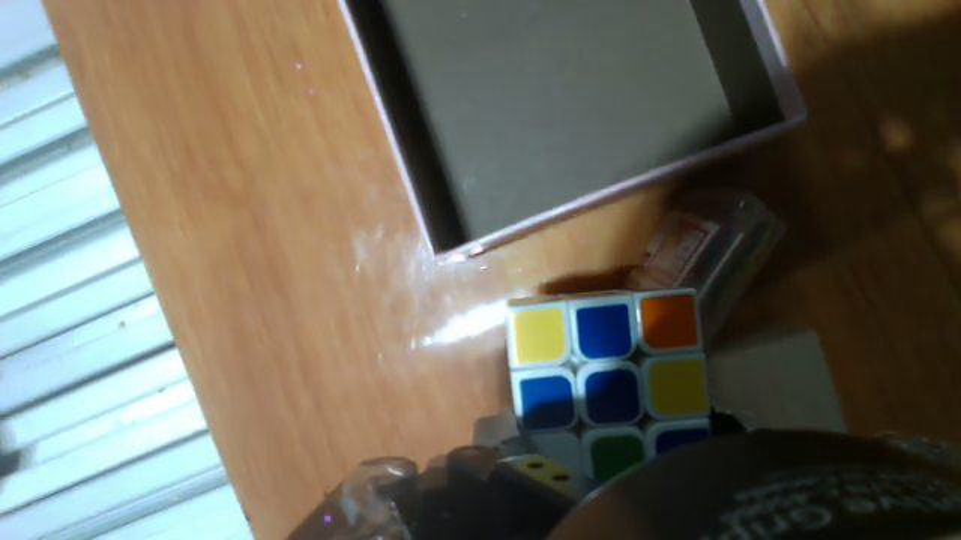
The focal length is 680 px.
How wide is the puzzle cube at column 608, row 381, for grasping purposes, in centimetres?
1.5 cm
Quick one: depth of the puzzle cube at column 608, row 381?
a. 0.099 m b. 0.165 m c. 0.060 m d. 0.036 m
b
